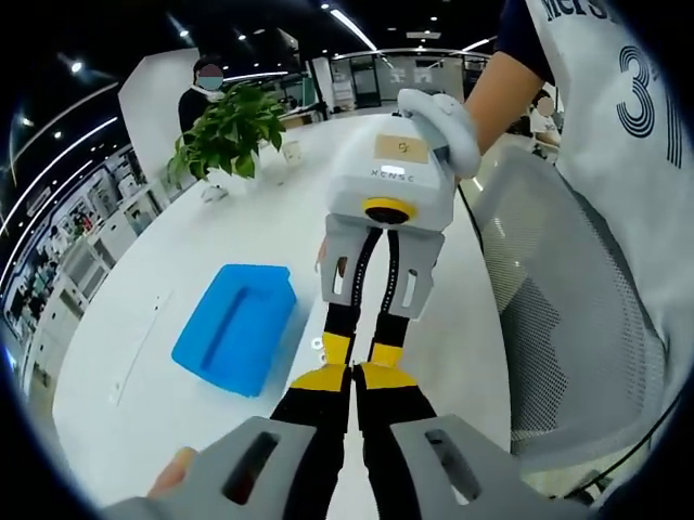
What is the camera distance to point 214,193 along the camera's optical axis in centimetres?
66.0

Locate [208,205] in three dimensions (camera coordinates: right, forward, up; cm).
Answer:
(-49.0, 66.4, 19.2)

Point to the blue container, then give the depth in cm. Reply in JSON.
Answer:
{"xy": [233, 323], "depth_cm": 28.9}

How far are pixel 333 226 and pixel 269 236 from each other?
1.042 ft

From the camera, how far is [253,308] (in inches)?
11.99

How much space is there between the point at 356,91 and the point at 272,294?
651.6 centimetres

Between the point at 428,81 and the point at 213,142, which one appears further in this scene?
the point at 428,81

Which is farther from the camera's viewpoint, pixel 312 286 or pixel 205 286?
pixel 205 286

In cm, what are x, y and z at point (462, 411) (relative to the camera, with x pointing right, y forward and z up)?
(11.0, 16.8, -14.8)

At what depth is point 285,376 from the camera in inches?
8.98

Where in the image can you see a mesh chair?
(564,314)

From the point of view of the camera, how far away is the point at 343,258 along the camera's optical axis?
161 millimetres

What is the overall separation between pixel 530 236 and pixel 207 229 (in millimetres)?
707

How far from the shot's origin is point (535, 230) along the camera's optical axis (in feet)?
0.79

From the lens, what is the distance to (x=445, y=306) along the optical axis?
26.2 centimetres

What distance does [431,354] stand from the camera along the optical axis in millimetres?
221

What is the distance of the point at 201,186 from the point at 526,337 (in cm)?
126.1

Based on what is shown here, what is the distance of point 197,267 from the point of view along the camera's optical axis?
0.41 m
